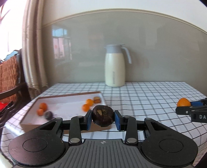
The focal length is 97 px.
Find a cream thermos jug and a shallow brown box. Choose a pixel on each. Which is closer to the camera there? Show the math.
Cream thermos jug: pixel (115, 66), depth ≈ 56.9 cm
Shallow brown box: pixel (62, 96), depth ≈ 43.9 cm
Comparison: 43.9 < 56.9
Answer: shallow brown box
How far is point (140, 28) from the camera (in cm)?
55.7
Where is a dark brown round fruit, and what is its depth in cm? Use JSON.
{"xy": [102, 116], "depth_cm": 13.1}
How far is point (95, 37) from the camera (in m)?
0.62
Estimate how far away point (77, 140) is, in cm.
6.1
